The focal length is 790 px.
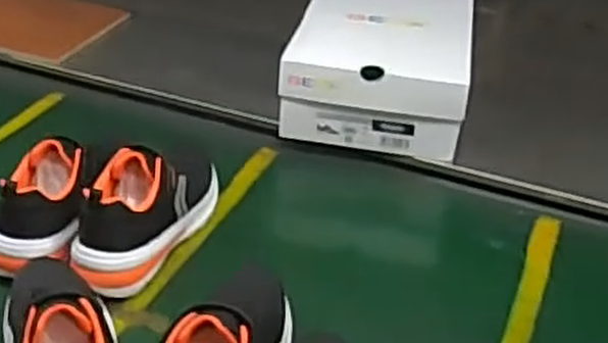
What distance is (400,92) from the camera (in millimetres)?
982

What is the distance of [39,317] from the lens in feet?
1.985

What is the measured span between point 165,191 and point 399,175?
38.7 cm

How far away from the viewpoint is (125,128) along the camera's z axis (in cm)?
106.0

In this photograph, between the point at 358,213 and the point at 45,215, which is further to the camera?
the point at 358,213

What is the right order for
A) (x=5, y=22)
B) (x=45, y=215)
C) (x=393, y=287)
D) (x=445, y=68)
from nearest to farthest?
(x=45, y=215) → (x=445, y=68) → (x=393, y=287) → (x=5, y=22)

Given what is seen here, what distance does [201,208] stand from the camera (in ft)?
2.958

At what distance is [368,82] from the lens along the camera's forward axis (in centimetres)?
98.7

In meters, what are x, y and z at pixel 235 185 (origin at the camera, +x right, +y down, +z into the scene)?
(-0.088, 0.017, 1.000)

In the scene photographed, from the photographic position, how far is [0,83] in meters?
1.238

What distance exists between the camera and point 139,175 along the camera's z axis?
820 millimetres

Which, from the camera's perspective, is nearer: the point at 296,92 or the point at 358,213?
the point at 296,92

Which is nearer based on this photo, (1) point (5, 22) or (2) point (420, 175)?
(2) point (420, 175)

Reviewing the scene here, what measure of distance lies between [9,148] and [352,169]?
47.9cm

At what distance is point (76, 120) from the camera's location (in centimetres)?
107.6

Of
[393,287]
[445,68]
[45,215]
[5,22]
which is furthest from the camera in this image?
[5,22]

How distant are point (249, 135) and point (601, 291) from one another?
18.34 inches

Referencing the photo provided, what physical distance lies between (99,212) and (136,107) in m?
0.442

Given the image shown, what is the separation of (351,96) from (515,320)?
33.8cm

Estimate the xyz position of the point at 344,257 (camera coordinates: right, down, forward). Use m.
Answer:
(0.056, 0.126, 1.173)

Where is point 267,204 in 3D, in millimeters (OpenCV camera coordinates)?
(-49, 44, 1053)

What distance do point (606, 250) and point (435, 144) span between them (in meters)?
0.226

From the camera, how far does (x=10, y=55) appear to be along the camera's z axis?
4.100 ft
